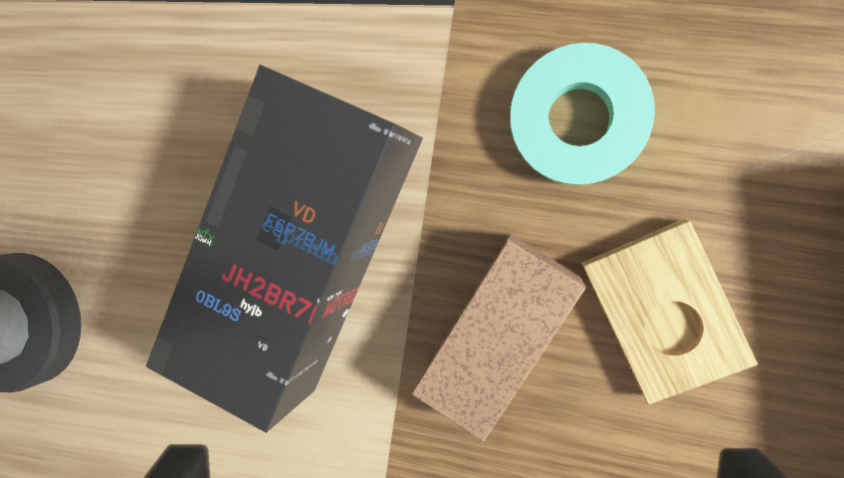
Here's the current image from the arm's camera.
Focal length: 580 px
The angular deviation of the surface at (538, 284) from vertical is 90°.
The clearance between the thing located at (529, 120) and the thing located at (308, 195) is 2.0in.
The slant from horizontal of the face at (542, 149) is 0°.
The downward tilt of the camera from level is 78°.
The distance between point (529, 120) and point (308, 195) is 4.7in.
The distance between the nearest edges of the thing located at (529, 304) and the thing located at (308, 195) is 2.2in.
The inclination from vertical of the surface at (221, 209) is 90°.
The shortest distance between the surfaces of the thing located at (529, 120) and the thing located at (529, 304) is 1.4in.
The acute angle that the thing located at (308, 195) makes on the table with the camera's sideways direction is 66°.
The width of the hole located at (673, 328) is 1.1in.
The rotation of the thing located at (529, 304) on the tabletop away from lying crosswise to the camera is 59°.
